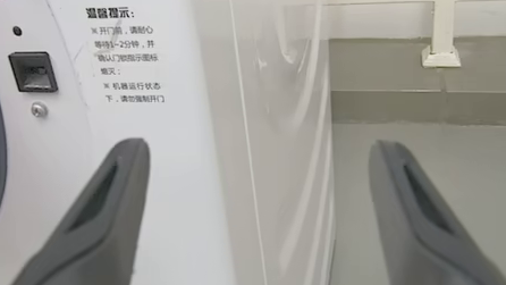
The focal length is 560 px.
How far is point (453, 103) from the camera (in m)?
1.087
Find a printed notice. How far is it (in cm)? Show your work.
Pixel: (128, 61)
Edges: (121, 5), (132, 106)
Size in the image = sqrt((132 - 121)**2 + (106 - 5)**2) = 102 px
True size ~ 4.7 cm
Depth = focal length * true size / size in the image = 560 * 4.7 / 102 = 25.8 cm
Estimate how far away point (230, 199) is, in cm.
28.7
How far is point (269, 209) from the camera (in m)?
0.365
